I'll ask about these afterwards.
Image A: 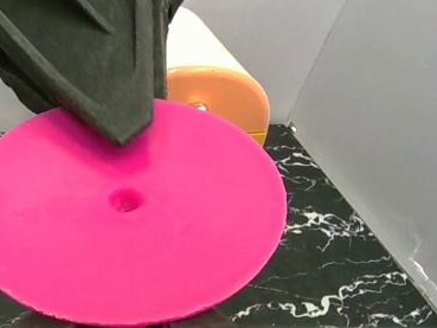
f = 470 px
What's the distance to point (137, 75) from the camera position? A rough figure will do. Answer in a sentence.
I'd say 0.13 metres.

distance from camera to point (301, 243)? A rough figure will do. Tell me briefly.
Close to 0.72 metres.

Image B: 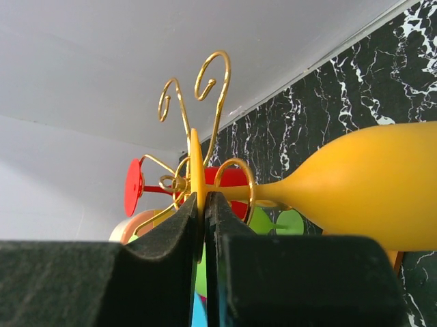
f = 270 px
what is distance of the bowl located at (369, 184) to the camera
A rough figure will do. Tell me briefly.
0.13 metres from the camera.

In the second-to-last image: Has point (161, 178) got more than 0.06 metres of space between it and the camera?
Yes.

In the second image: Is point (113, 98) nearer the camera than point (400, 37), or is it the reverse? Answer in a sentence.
The nearer one is point (400, 37).

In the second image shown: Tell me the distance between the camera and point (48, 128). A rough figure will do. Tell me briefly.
Maybe 0.89 metres.

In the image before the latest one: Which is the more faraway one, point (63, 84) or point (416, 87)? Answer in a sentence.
Point (416, 87) sits farther back.

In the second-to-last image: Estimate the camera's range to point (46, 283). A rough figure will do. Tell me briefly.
Around 0.09 metres.

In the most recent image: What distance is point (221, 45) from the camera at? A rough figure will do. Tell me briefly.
0.57 metres, roughly.

